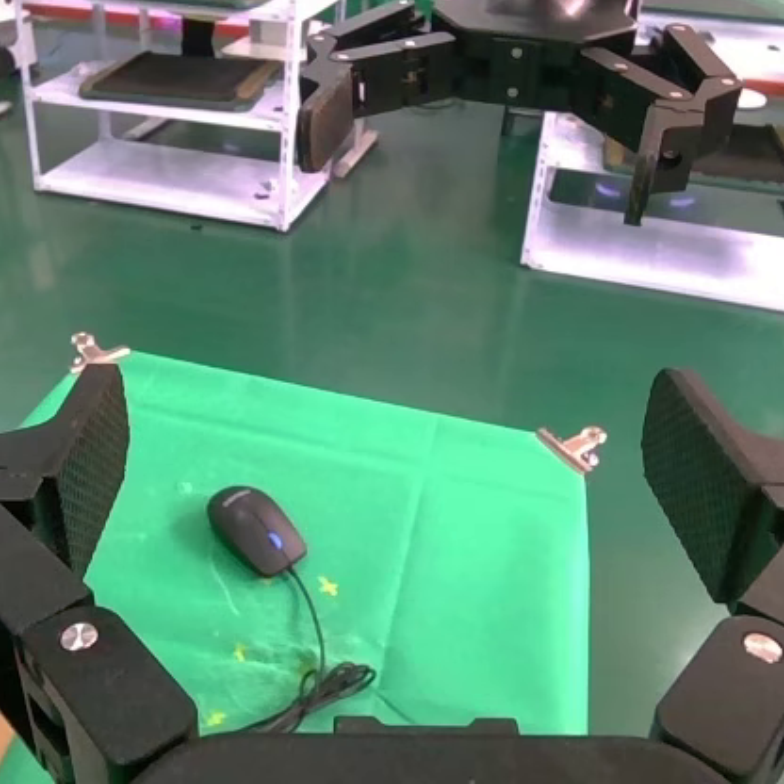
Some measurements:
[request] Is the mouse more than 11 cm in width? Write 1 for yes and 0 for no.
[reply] 0
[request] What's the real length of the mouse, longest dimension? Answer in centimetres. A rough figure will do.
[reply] 9
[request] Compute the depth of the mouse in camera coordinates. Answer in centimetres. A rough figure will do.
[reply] 69
